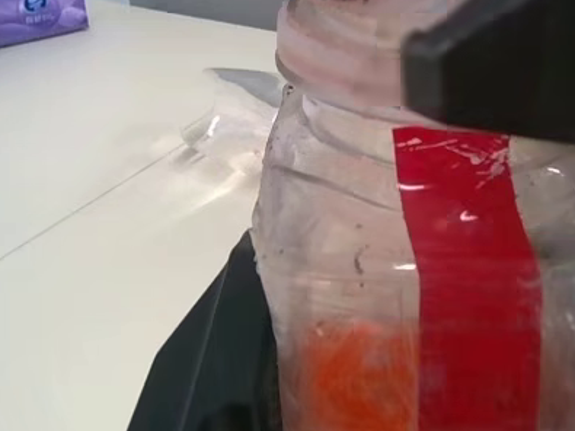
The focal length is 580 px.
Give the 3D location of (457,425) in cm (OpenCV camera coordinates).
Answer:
(1.8, 2.2, 6.0)

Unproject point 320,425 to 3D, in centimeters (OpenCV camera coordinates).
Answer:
(0.4, 2.3, 6.5)

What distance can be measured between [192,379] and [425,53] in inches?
1.60

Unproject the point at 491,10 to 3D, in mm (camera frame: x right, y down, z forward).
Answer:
(19, -20, 52)

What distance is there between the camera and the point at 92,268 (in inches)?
12.46

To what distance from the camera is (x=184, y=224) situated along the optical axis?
1.142 feet

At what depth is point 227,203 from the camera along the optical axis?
0.37 metres

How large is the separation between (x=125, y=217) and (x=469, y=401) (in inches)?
12.56

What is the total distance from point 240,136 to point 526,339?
348mm

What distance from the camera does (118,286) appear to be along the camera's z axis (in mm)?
305

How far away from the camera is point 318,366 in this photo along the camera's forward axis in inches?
2.44

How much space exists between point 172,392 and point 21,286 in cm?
27.4

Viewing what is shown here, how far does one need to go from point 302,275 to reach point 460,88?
0.082 feet

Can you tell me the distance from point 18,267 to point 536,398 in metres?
0.31

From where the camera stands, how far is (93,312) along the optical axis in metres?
0.29

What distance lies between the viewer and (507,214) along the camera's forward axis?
58mm

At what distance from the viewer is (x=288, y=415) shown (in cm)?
6.6

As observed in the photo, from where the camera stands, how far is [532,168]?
0.06 metres
